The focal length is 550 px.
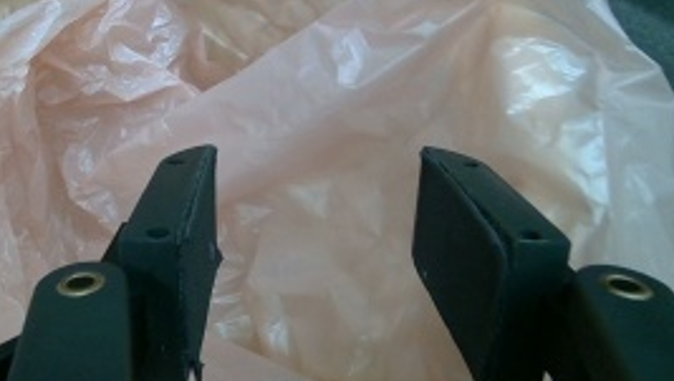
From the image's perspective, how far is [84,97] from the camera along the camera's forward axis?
182mm

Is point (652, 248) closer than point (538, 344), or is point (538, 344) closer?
point (538, 344)

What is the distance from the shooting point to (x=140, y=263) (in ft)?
0.237

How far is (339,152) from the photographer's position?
0.502 feet

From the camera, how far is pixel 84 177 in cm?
18.5

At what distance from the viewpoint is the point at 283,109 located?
15.0cm

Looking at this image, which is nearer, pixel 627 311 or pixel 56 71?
pixel 627 311

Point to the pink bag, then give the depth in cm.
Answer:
(114, 66), 18.2 cm

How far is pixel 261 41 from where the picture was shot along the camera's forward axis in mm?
213

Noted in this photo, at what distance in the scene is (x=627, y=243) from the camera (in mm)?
109

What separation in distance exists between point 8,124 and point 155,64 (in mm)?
54

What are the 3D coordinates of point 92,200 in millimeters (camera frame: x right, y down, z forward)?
(-87, 4, 186)

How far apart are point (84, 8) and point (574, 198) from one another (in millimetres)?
155

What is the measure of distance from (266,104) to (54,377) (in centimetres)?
10.9

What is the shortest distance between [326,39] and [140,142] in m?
0.074

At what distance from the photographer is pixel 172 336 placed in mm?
76

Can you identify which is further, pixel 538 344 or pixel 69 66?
pixel 69 66

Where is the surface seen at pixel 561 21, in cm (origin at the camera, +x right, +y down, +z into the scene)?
(4.7, -3.6, 12.1)
